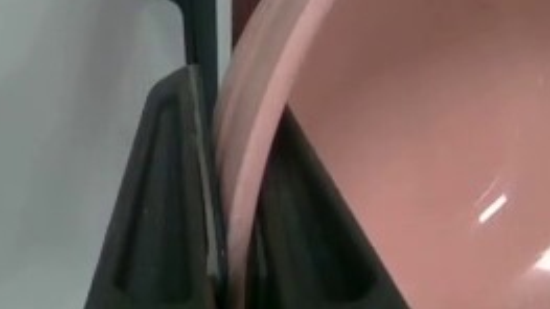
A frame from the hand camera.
- true distance the surface at [421, 44] to the bowl @ [544, 163]: 2 inches
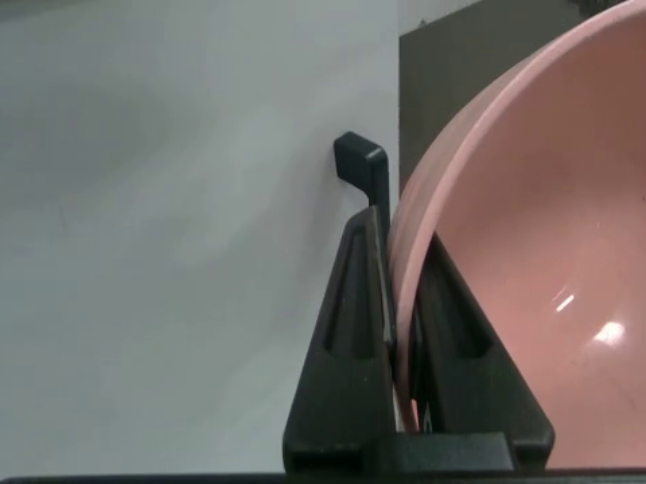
- true distance the surface at [16, 90] to the bowl @ [614, 256]: 7 inches
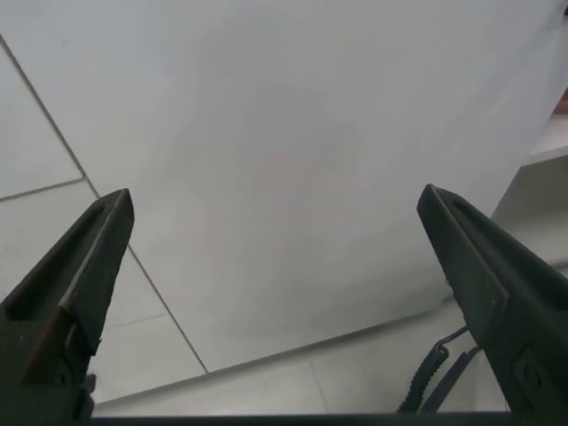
- true distance the closed white door @ [322, 178] to the surface at [553, 217]: 23 inches
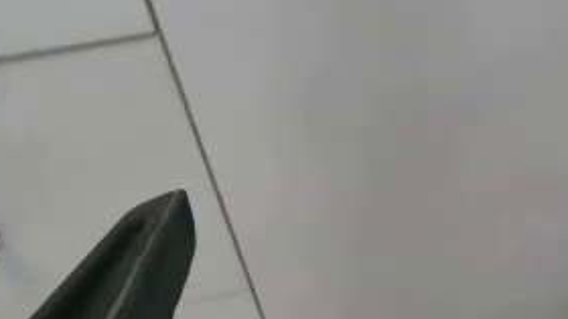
- true distance the surface at [209, 76] to the surface at [530, 220]: 10 inches
